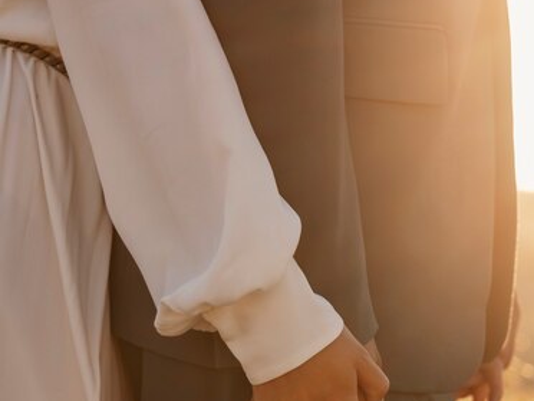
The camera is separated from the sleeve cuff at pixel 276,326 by 1.41 m.
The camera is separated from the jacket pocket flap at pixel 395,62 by 1.50 m.
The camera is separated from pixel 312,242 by 1.46 m.
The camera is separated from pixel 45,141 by 1.48 m.
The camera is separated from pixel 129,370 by 1.59 m.
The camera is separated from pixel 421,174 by 1.56 m.
